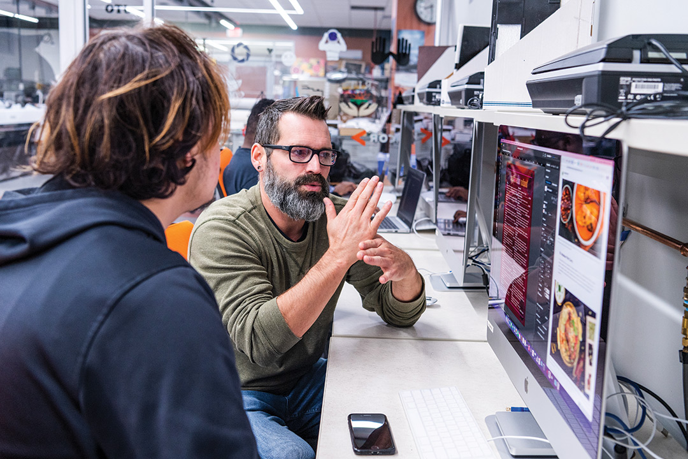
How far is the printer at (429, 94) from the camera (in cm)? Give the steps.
Edges: (436, 79), (436, 105)
Actual size ≈ 13.9 cm
Apparent size = 105 - 79 = 26 px
Focal length ≈ 550 px
Distance = focal length * actual size / apparent size = 550 * 13.9 / 26 = 294.0 cm
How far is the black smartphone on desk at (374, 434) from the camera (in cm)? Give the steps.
Edges: (349, 434), (392, 434)
Actual size ≈ 7.8 cm
Apparent size = 392 - 349 = 43 px
Distance = focal length * actual size / apparent size = 550 * 7.8 / 43 = 99.8 cm
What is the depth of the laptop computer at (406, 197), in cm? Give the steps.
Edges: (423, 172), (393, 232)
Actual size ≈ 37.4 cm
Apparent size = sqrt((423 - 393)^2 + (232 - 172)^2) = 67 px
Distance = focal length * actual size / apparent size = 550 * 37.4 / 67 = 307.0 cm
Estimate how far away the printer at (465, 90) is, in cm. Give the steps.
Edges: (477, 72), (476, 109)
Actual size ≈ 13.4 cm
Apparent size = sqrt((477 - 476)^2 + (109 - 72)^2) = 37 px
Distance = focal length * actual size / apparent size = 550 * 13.4 / 37 = 199.2 cm
